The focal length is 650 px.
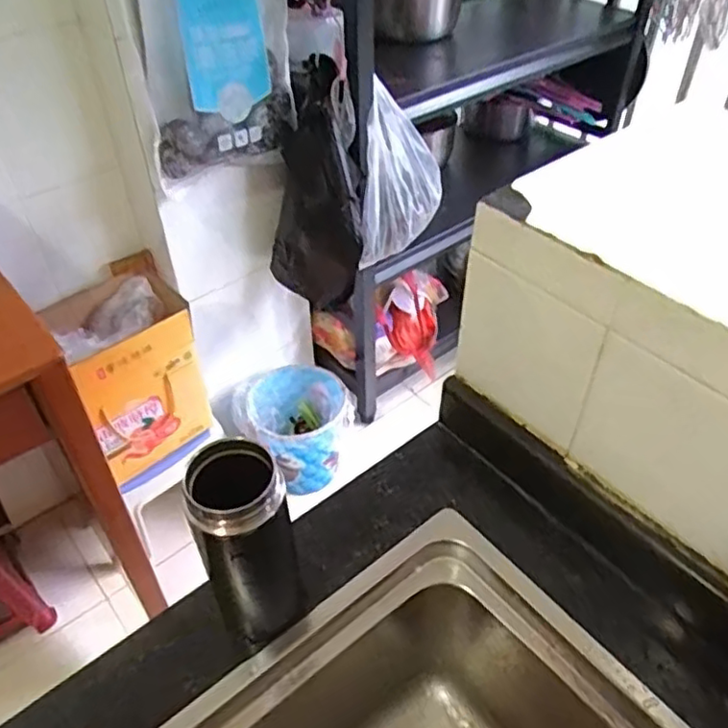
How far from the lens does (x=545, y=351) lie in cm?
56.9

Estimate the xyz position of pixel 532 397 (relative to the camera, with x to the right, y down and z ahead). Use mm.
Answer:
(156, 31, 600)

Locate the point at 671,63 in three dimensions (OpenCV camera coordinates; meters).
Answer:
(0.803, -0.783, 1.692)

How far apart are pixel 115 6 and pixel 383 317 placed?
815 millimetres

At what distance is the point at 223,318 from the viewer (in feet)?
4.567

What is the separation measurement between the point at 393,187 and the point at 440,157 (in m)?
0.536

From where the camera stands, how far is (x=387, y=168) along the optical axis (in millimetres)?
1192

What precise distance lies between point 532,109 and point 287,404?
1.113 meters

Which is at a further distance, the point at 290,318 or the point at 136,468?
the point at 290,318

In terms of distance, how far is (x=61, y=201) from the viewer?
3.928ft

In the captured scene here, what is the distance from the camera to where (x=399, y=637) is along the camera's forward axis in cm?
58.0

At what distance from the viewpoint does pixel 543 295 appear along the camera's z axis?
53.7 centimetres

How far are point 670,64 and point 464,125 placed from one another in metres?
0.547

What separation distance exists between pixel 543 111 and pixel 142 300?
130.9 cm

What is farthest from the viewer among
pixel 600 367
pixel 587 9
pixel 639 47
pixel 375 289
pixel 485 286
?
pixel 587 9

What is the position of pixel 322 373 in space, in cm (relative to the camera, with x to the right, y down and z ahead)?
(-9.6, 2.1, 149.3)

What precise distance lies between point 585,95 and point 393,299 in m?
0.829

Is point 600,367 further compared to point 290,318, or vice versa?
point 290,318

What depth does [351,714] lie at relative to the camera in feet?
1.981

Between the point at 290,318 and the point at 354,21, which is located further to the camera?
the point at 290,318

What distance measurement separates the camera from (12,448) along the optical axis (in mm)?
787

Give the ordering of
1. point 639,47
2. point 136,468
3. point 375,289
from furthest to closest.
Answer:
point 639,47, point 375,289, point 136,468

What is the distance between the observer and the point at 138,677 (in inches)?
19.93
